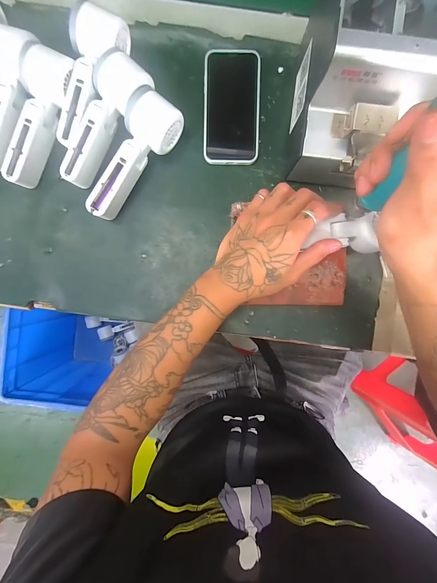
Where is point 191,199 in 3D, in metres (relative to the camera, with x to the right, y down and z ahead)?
(-0.038, -0.130, 0.381)

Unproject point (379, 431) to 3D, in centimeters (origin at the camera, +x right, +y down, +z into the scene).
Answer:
(67.3, 58.6, 113.5)

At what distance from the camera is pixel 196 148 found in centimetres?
37.3

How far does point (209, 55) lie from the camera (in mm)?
362

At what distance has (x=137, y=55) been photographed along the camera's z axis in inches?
14.47

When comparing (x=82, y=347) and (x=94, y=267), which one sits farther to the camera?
(x=82, y=347)

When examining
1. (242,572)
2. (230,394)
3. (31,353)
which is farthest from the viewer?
(31,353)

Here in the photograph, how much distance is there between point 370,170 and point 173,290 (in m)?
0.266

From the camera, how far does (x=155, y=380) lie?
302mm

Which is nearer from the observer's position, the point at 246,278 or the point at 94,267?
the point at 246,278

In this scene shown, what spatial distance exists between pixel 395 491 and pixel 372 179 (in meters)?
1.434

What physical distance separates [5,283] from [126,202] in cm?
20.4

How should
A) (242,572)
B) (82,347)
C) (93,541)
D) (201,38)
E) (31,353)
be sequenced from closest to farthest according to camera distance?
(242,572), (93,541), (201,38), (31,353), (82,347)

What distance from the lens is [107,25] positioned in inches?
13.03

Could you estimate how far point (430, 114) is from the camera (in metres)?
0.163

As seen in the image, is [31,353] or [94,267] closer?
[94,267]

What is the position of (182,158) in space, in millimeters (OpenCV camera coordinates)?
(-50, -183, 373)

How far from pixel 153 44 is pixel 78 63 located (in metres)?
0.106

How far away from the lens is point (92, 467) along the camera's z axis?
0.889 feet

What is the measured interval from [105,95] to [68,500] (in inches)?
17.57

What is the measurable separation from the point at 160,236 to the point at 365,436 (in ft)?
4.078

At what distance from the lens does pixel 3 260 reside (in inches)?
14.82

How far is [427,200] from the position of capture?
19.6cm
